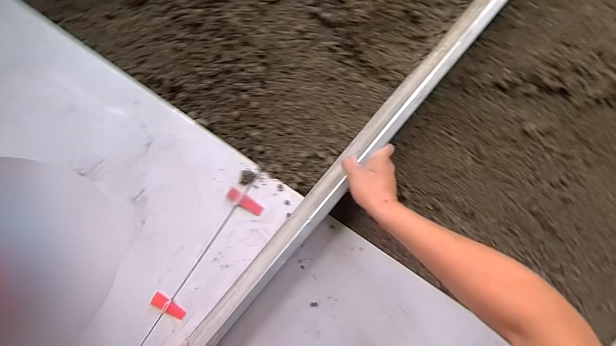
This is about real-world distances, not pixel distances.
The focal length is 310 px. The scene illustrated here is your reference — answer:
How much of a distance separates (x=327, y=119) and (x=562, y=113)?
453 millimetres

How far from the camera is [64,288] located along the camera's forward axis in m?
1.181

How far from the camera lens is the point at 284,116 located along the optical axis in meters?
0.597

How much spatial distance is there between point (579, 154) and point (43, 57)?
1177 millimetres

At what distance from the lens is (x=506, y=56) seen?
583mm

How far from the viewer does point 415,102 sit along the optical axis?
1.683ft

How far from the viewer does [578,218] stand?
1.967 feet

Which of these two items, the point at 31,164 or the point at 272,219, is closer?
the point at 272,219

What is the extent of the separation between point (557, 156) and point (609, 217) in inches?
6.11

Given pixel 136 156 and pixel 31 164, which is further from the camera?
pixel 31 164

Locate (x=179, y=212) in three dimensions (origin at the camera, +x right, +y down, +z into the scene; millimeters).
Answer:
(-250, 77, 594)

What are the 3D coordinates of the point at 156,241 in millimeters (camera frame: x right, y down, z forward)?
(-295, 134, 596)

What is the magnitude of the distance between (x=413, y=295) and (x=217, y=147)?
1.550ft

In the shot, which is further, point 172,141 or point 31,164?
point 31,164

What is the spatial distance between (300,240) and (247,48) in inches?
14.50

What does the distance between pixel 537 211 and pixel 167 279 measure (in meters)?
0.729

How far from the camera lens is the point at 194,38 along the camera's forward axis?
601 mm

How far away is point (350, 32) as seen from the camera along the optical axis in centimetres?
57.5

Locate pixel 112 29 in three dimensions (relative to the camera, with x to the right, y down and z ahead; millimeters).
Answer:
(-395, -290, 618)

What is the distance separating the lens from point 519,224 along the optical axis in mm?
596

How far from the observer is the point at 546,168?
1.963ft
